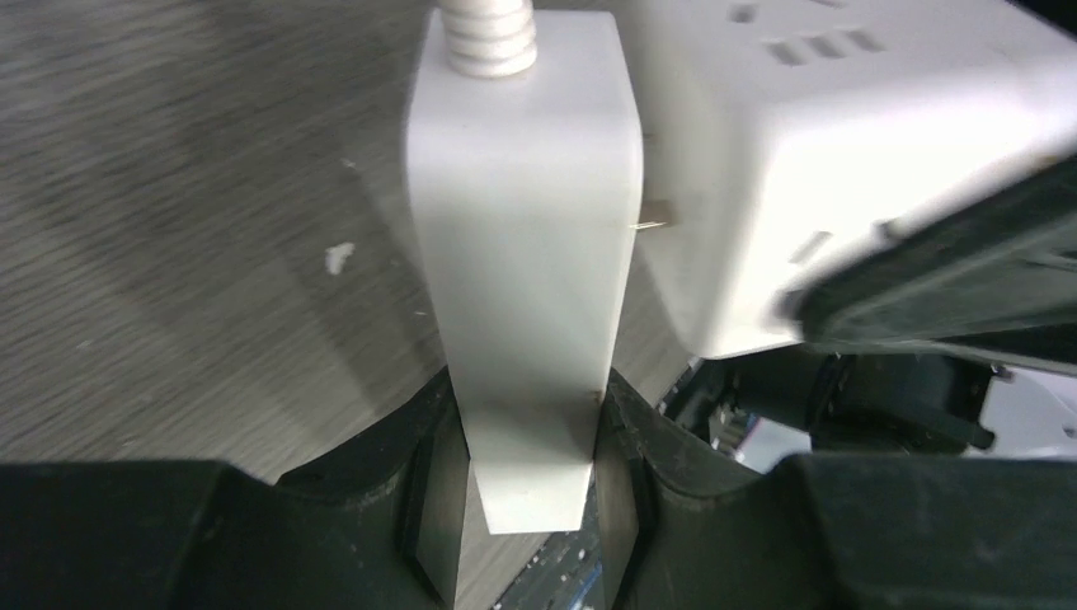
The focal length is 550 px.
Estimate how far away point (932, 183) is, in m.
0.083
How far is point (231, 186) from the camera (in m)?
0.136
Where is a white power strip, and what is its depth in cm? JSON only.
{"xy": [842, 115], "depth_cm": 7.6}
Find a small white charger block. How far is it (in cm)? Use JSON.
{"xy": [525, 140], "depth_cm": 7.0}
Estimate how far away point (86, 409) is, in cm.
12.4
